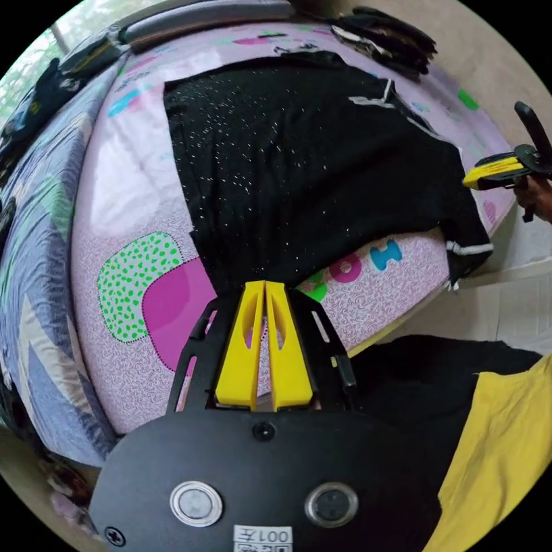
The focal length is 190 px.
Determine whether the spot at (185, 300) or the spot at (362, 157) is closer to the camera. spot at (185, 300)
Quick sanity check: the spot at (216, 205) more than 50 cm out from the camera? No
Range to the spot at (370, 133) (centimeters)? Just the number. 27.7
Is the spot at (290, 180) out past 10 cm from the camera? Yes
Compute the norm of the vector from the spot at (362, 157) to the spot at (166, 163). Use centimeters. Just the number. 32.3
